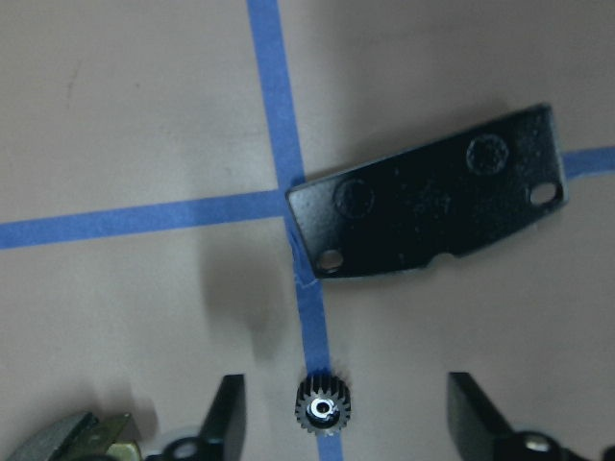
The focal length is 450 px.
Report the depth value at the small dark toothed bearing gear.
170 millimeters
Would the small dark toothed bearing gear go between two walls 40 millimeters apart? True or false?
true
